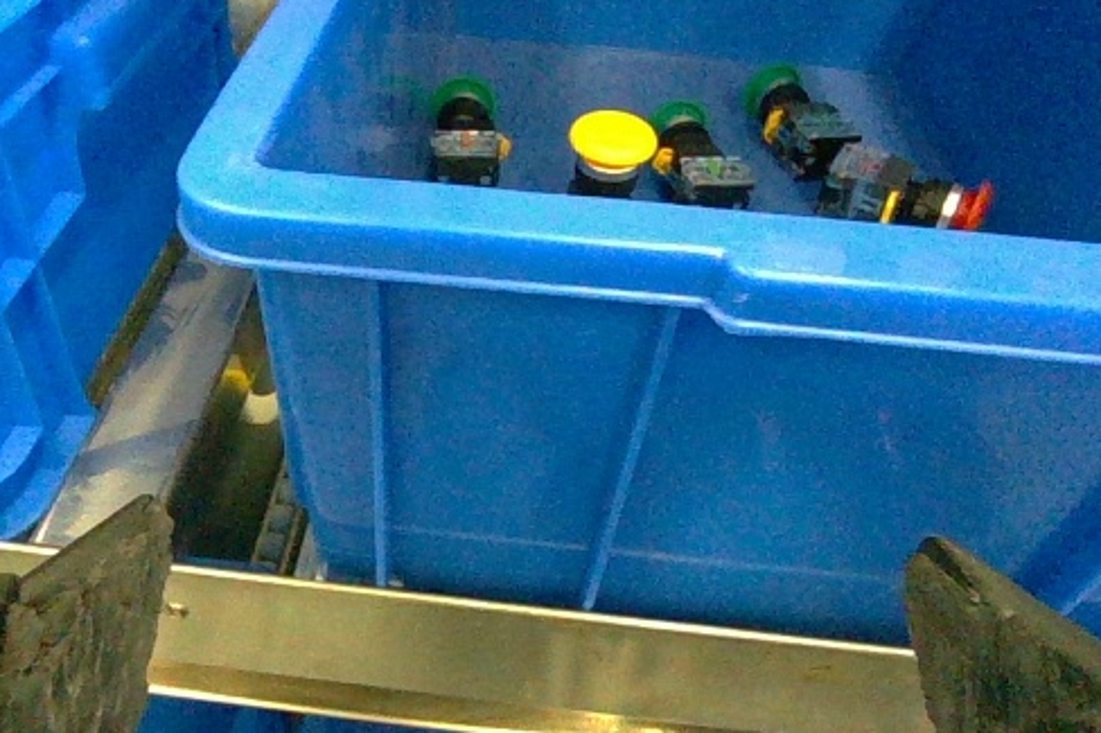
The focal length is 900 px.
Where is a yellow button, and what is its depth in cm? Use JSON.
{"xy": [608, 138], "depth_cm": 42.0}
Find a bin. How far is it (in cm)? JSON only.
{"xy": [644, 404], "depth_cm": 21.4}
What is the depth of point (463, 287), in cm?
18.4
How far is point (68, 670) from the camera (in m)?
0.078
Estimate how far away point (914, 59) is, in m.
0.586
